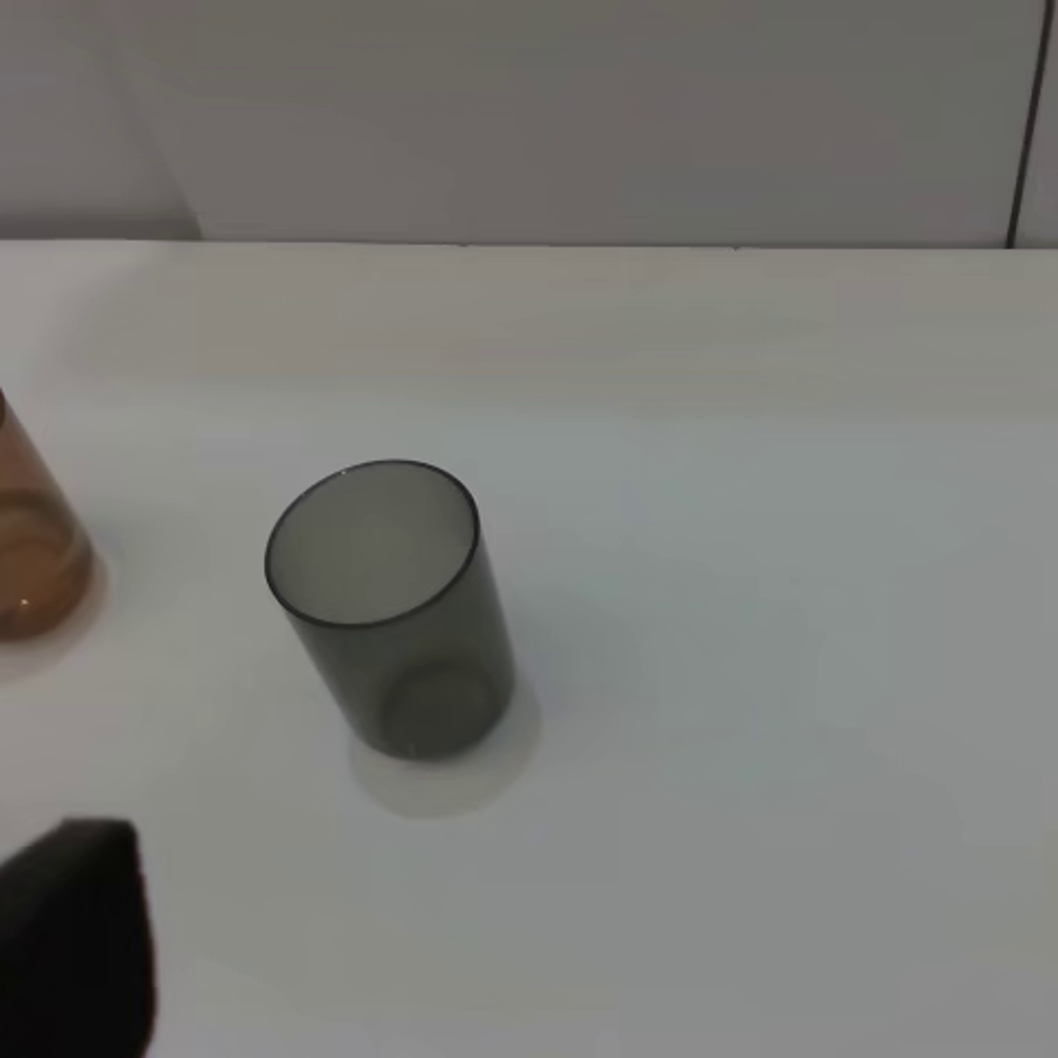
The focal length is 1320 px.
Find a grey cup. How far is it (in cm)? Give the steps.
Position in the image: (378, 556)
Edges: (354, 468), (423, 758)
Size in pixels = √((423 − 354)² + (758 − 468)²) = 298 px
Physical size ≈ 10.4 cm
Depth = focal length × physical size / size in pixels = 1320 × 10.4 / 298 = 46.1 cm
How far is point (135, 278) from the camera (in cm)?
66.2
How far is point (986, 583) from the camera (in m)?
0.49
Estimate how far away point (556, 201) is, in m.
0.62
